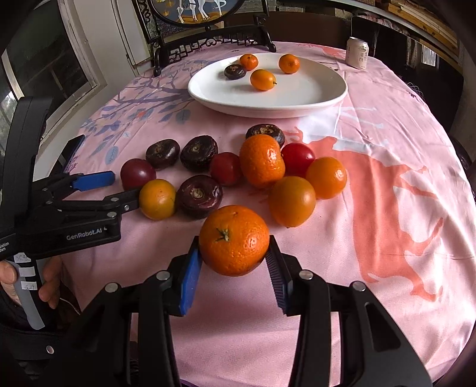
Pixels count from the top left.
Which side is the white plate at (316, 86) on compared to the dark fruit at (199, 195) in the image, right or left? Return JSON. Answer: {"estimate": "right"}
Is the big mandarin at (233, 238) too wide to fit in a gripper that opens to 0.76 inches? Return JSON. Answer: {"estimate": true}
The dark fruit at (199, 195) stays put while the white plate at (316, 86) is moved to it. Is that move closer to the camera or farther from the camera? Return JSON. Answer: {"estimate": "closer"}
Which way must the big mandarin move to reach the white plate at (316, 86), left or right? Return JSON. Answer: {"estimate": "right"}
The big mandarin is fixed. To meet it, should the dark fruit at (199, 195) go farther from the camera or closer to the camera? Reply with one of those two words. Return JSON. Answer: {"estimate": "closer"}
